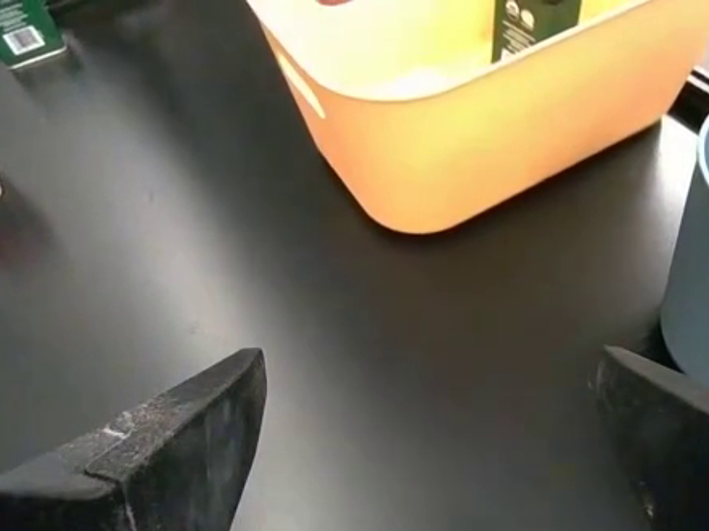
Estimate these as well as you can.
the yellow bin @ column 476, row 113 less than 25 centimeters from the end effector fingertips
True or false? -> true
